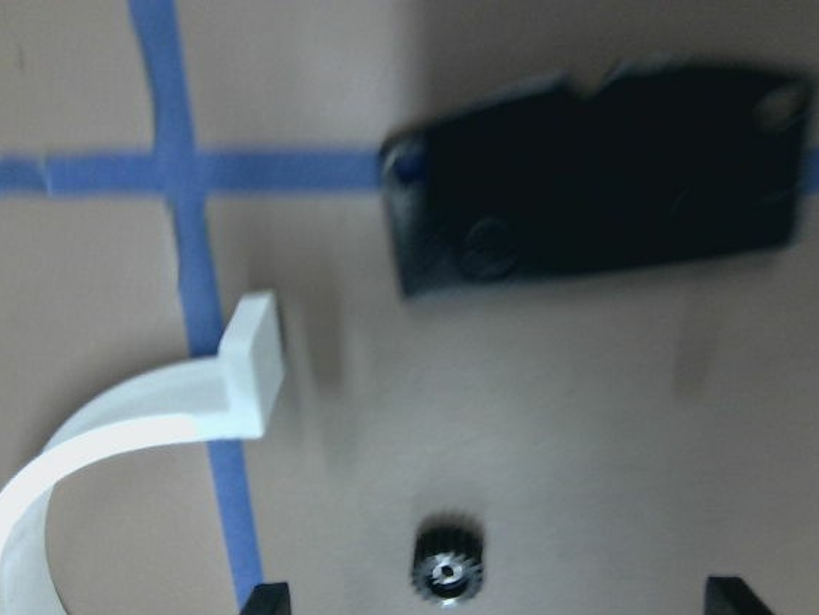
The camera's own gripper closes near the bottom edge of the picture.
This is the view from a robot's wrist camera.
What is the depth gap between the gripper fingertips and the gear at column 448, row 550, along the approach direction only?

0.037 m

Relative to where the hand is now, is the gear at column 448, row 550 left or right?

Left

